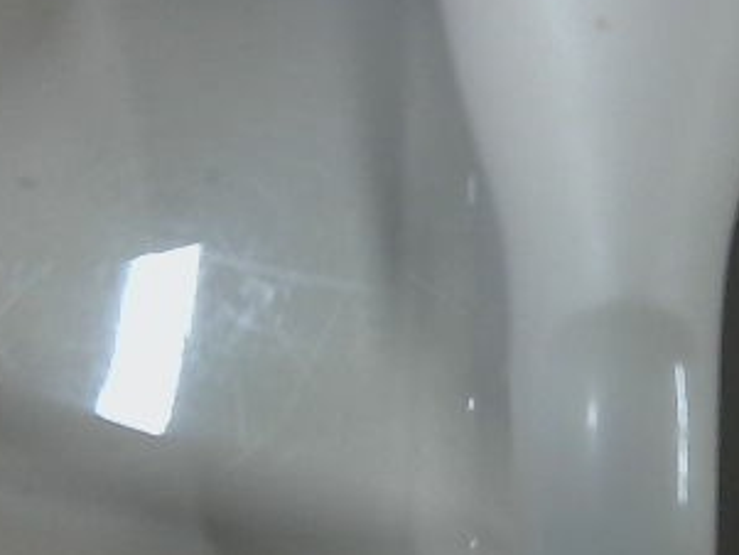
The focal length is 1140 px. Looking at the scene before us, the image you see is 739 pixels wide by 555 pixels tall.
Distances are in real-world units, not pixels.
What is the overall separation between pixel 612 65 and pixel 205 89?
7.0 cm

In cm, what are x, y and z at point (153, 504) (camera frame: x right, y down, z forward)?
(-3.2, 3.4, 17.6)

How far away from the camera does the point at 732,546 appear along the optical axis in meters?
0.172

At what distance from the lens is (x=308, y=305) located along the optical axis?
16.5cm

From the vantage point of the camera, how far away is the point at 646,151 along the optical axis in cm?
10.9

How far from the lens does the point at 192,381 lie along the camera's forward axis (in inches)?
6.60

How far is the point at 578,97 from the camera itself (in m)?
0.109

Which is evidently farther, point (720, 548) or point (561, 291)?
point (720, 548)

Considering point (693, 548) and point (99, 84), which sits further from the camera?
point (99, 84)

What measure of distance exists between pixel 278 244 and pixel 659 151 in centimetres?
6.9

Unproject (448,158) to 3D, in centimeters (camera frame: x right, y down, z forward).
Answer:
(1.1, -1.7, 15.9)

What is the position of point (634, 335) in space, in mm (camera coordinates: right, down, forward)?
(27, 6, 112)

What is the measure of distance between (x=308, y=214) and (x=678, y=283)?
6.5cm

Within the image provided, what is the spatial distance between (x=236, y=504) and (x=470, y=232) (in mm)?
54

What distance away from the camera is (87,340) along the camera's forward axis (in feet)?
0.559

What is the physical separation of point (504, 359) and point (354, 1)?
0.054m

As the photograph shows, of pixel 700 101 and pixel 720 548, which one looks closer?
pixel 700 101

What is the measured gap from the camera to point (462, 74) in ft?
0.392

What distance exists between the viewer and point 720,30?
0.107 m

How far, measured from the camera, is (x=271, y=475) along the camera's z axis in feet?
0.556
